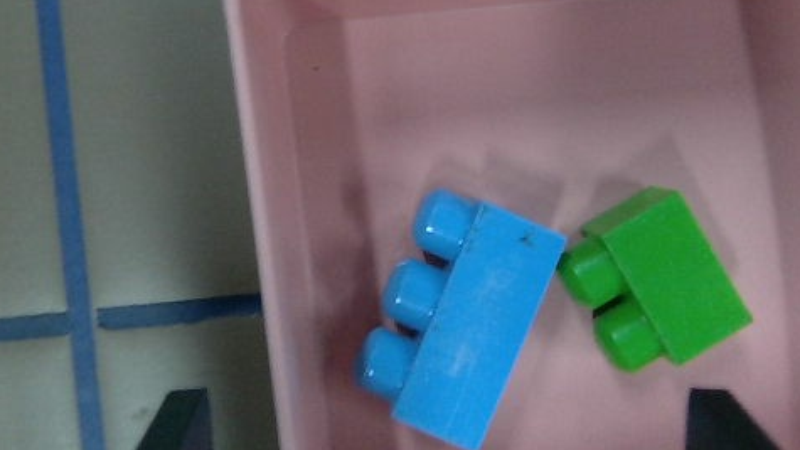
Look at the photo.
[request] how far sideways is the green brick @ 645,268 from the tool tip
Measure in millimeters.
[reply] right by 87
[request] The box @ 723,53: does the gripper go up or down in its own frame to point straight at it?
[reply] up
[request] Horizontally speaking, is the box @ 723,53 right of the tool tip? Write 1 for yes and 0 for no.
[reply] 1
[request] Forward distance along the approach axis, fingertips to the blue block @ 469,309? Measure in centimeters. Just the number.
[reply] 14.6
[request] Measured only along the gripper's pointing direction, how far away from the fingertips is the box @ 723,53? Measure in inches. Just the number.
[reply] 8.1
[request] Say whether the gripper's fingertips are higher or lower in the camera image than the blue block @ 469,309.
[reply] lower
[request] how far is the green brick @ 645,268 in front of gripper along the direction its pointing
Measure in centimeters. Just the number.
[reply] 15.2
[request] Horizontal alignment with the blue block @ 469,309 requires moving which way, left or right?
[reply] right
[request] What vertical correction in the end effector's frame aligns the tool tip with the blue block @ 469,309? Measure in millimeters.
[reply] down by 34
